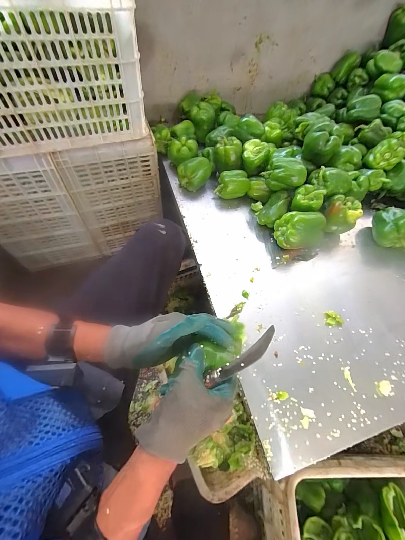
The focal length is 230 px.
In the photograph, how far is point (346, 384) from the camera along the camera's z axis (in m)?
0.46

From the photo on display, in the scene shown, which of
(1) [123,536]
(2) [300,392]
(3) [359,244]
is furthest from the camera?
(3) [359,244]

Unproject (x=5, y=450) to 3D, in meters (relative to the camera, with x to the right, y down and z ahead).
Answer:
(-0.202, 0.186, 0.236)

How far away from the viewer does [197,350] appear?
34.3cm

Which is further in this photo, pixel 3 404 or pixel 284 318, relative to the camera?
pixel 284 318

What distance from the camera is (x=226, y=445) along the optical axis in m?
0.48

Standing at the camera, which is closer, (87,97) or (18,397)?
(18,397)

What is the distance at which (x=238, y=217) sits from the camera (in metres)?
0.69

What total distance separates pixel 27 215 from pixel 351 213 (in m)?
0.96

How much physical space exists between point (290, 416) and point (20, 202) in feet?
2.92

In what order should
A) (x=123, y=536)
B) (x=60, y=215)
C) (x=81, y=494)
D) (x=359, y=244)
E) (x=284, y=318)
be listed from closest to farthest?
1. (x=123, y=536)
2. (x=81, y=494)
3. (x=284, y=318)
4. (x=359, y=244)
5. (x=60, y=215)

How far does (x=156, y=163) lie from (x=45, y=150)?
30.1 cm

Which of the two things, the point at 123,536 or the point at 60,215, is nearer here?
the point at 123,536

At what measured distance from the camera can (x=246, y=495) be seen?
2.085ft

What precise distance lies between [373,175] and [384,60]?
1.895ft

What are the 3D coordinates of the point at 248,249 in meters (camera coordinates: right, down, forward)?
(0.126, -0.057, 0.630)

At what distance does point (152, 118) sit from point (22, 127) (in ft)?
1.83

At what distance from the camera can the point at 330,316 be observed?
530mm

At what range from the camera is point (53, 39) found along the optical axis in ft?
1.47

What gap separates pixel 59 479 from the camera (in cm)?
25.5

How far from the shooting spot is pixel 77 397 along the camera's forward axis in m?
0.35

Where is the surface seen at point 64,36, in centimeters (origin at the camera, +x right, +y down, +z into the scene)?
(-26.9, -45.5, 44.7)

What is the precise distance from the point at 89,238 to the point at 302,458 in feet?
2.93
